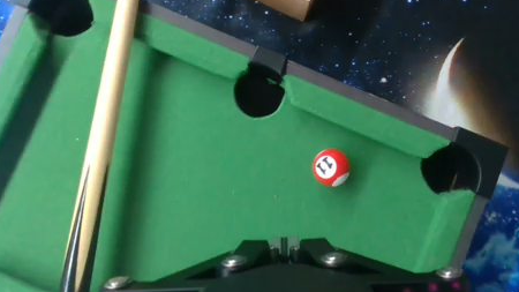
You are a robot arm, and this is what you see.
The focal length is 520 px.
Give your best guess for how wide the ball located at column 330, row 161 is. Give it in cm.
2.3 centimeters
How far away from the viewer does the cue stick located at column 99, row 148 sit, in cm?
32.7 centimeters
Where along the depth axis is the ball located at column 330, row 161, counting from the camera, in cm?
34.0 centimeters
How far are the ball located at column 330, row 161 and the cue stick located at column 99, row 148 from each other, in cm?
14.6 centimeters
